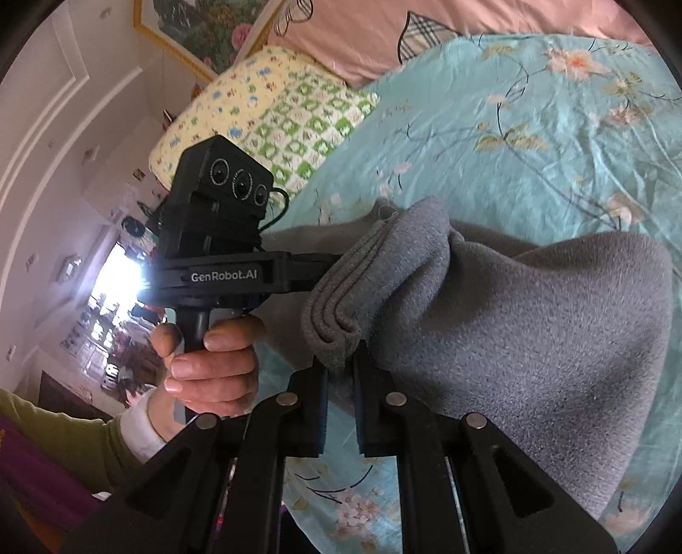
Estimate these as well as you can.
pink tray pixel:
can't see any pink tray
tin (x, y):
tin not visible
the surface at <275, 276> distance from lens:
11 centimeters
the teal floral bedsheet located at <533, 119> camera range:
18 centimeters
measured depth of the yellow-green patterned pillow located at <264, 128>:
51 centimeters
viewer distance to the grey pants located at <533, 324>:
9 centimeters
